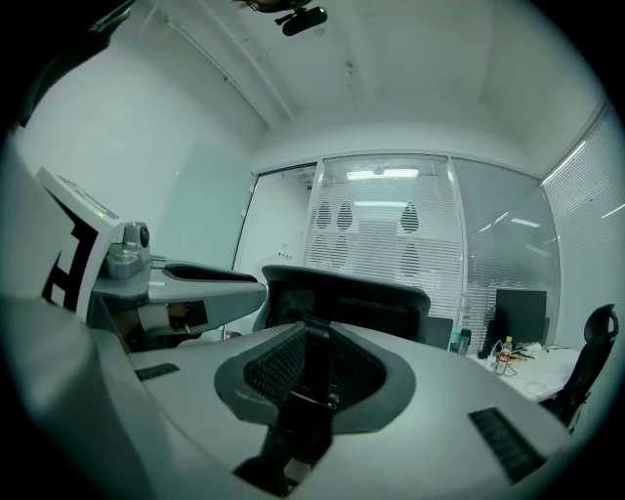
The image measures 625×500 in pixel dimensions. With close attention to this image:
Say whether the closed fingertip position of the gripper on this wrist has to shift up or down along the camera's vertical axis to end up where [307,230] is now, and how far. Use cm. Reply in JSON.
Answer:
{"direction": "up", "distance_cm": 22.6}

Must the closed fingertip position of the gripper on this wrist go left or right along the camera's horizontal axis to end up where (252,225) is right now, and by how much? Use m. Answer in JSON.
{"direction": "left", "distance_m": 0.756}

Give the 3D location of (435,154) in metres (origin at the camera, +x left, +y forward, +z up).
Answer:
(-1.121, 0.993, 0.883)

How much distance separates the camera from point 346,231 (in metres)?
1.236

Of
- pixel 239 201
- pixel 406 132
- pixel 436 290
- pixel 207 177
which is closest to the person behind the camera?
pixel 436 290

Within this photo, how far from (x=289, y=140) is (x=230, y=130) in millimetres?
833

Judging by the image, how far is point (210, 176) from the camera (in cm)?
138.7

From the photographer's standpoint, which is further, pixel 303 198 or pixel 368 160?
pixel 303 198

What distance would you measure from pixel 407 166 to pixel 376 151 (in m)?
0.332

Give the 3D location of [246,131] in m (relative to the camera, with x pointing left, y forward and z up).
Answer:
(1.013, 1.750, 1.787)

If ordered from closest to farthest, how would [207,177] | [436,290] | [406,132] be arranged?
[436,290] → [406,132] → [207,177]

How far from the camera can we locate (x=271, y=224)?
1624 millimetres

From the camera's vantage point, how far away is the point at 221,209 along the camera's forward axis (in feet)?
5.059

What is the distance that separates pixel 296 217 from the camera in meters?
1.521

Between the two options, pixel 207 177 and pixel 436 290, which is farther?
pixel 207 177

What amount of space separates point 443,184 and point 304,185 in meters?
1.374

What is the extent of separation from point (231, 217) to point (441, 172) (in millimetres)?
2267

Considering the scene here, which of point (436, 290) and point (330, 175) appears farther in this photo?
point (330, 175)

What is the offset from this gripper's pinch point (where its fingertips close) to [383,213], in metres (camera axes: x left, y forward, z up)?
(-0.584, 1.036, 0.358)

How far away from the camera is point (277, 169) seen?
5.555 feet

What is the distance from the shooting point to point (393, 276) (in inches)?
39.82

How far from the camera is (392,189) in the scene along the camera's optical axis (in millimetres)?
1142

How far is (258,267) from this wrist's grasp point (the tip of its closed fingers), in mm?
1608

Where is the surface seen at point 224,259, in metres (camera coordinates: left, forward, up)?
(1.079, 1.612, -0.111)

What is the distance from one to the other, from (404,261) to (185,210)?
2.080m

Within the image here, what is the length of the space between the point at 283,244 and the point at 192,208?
106.8 centimetres

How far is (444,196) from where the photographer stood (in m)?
0.935
